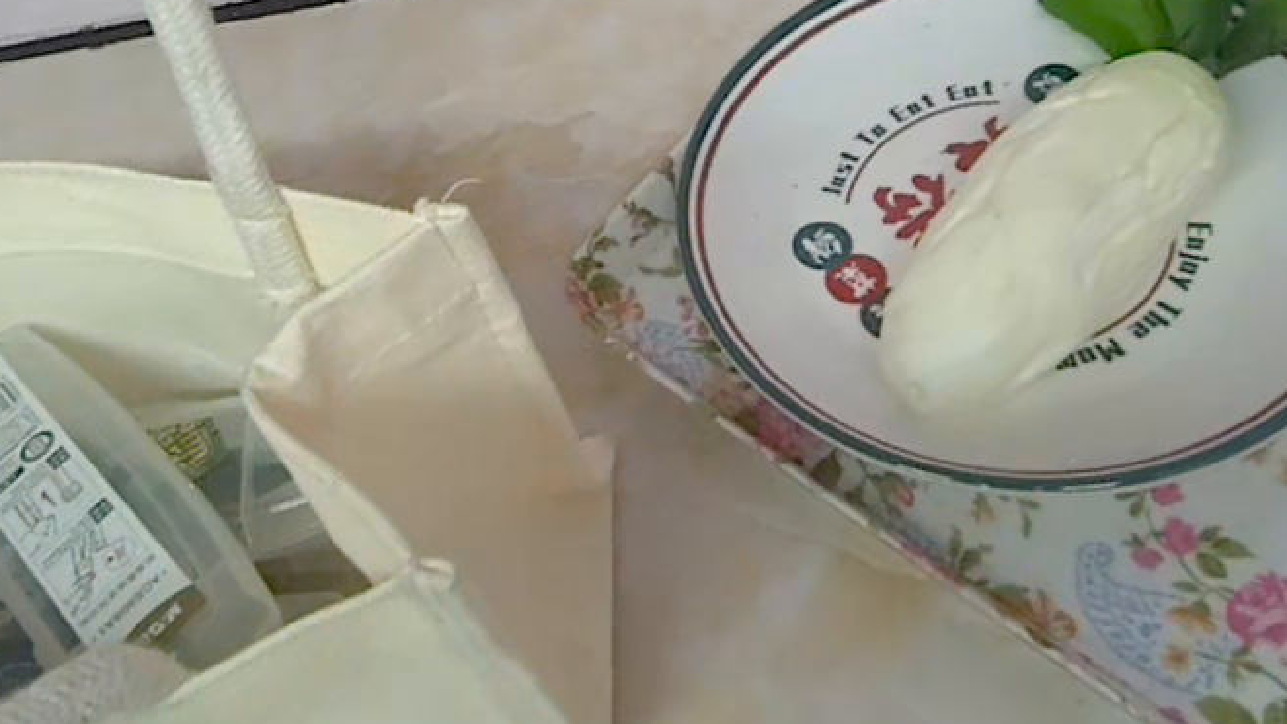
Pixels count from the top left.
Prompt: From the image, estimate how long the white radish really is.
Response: 12.5 centimetres

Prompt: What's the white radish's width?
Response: 5.4 centimetres

